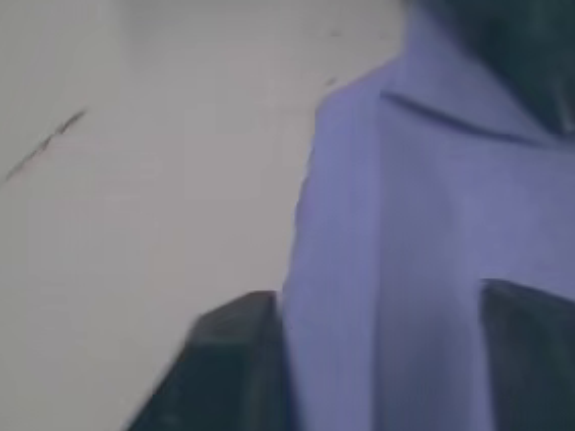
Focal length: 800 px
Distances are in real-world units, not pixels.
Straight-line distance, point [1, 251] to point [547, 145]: 80 mm.
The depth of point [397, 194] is 109 mm.
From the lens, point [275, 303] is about 104 mm away.
